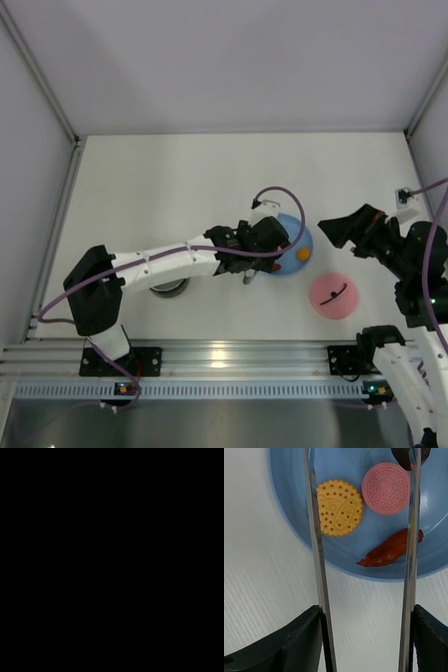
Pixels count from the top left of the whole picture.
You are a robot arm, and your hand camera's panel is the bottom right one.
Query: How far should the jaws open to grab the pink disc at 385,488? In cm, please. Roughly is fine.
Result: approx. 4 cm
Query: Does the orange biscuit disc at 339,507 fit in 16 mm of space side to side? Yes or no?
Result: no
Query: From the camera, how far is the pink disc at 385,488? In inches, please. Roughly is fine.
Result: approx. 9 in
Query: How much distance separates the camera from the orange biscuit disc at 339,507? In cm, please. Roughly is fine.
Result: approx. 22 cm
